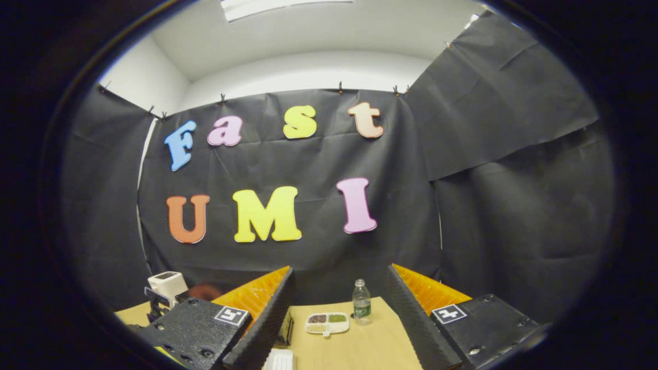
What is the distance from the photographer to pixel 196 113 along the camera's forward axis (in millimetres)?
959

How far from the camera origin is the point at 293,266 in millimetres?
841

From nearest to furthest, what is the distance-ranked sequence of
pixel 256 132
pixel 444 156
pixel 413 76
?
pixel 444 156 < pixel 256 132 < pixel 413 76

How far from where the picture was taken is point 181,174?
85.4cm

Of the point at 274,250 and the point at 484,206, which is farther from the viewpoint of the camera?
the point at 274,250

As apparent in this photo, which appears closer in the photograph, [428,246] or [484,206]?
[484,206]

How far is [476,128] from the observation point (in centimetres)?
58.6

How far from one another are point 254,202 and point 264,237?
0.219 meters

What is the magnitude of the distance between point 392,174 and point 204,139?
1.181 metres

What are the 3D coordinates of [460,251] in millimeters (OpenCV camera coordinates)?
(661, 371, 711)

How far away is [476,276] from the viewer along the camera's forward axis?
0.556m

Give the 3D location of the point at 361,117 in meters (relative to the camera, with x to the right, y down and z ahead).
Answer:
(0.211, -0.499, 1.131)

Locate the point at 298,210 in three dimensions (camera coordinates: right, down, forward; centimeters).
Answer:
(-16.0, 14.7, 95.3)

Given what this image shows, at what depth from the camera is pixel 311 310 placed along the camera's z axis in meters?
0.644

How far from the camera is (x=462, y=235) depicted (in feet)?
2.343

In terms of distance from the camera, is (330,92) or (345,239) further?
(330,92)

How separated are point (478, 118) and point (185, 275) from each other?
1.664m

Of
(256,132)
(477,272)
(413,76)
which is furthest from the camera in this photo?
(413,76)

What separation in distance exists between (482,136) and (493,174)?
18.8 centimetres

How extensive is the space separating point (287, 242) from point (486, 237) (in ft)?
3.112

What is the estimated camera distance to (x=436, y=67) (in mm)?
736

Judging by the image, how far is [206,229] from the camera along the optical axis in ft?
2.684

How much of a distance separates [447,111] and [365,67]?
0.959m
